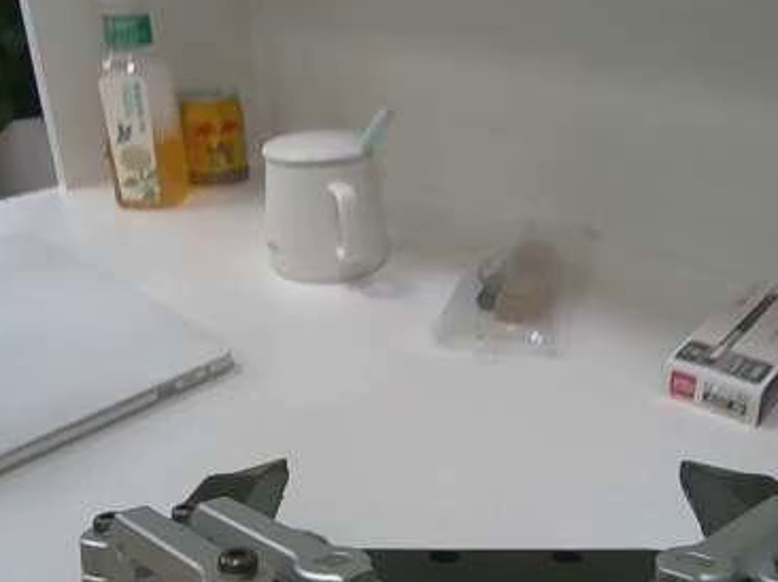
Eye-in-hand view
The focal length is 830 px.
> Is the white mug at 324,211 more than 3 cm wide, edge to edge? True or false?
True.
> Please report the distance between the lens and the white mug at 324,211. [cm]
Close to 56 cm.
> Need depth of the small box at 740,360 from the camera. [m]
I'd say 0.44 m.
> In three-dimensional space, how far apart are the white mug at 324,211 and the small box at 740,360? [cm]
28 cm or so.
